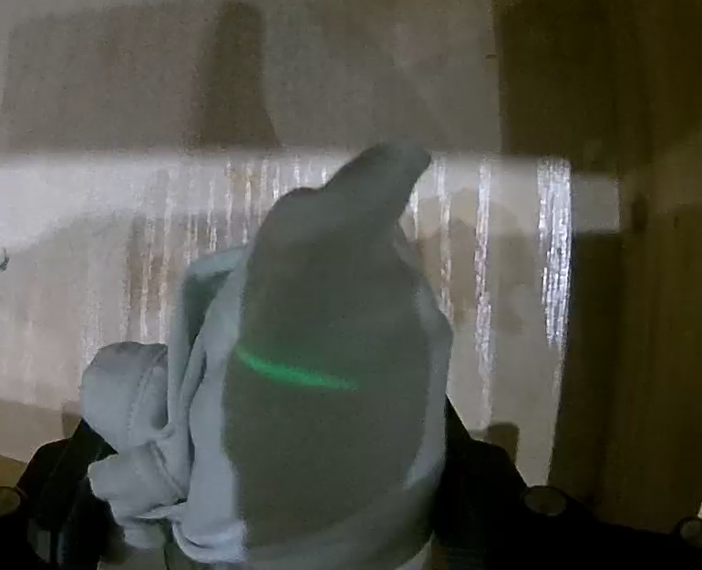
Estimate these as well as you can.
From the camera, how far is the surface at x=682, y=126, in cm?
11.7cm
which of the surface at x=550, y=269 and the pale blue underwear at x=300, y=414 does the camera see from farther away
the surface at x=550, y=269
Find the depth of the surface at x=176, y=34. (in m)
0.171m
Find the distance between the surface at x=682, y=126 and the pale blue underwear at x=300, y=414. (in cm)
11.1cm
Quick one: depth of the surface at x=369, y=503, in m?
0.084m
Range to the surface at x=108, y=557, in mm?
87mm
